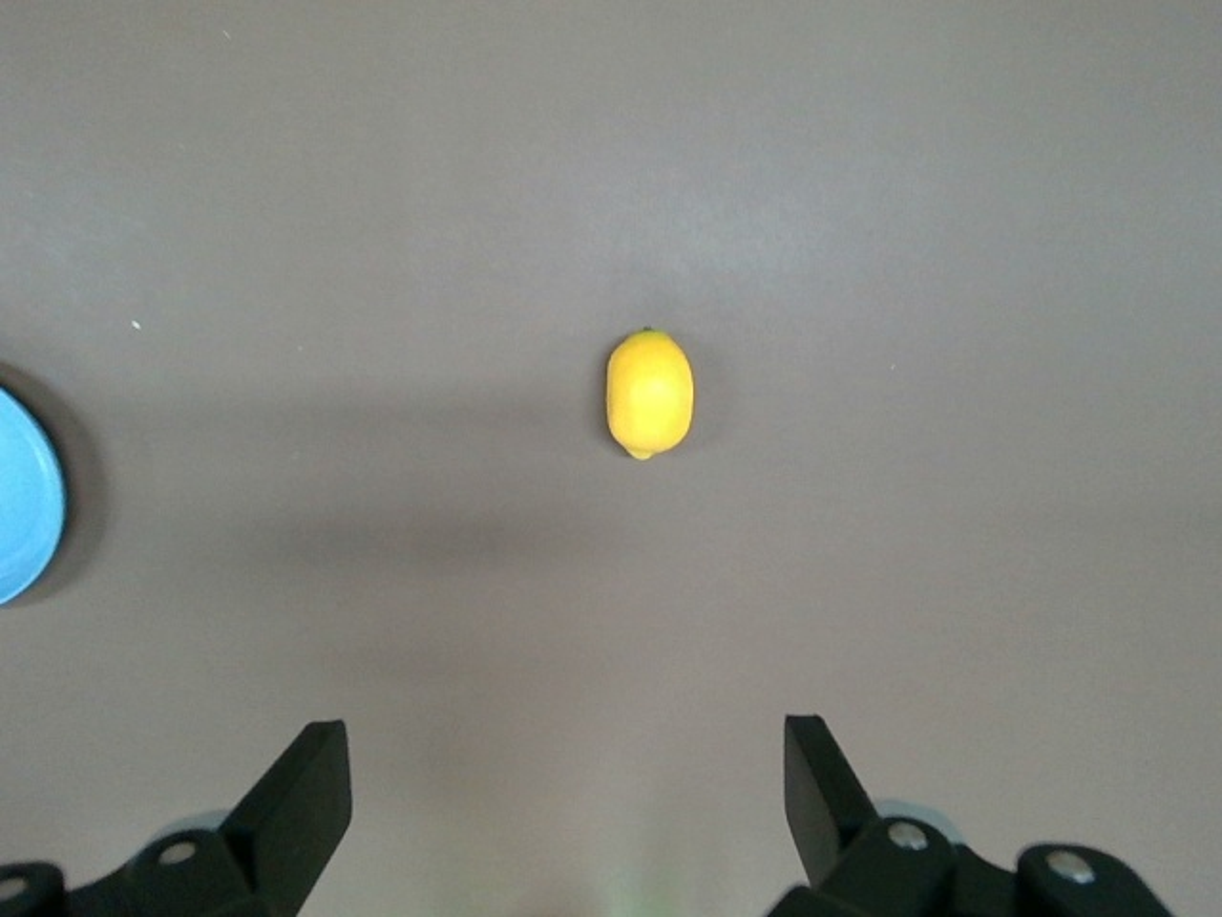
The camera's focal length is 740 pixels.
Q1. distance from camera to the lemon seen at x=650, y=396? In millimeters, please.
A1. ~501 millimeters

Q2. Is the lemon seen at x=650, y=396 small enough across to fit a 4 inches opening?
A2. yes

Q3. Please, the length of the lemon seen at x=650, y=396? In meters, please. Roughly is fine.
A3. ~0.09 meters

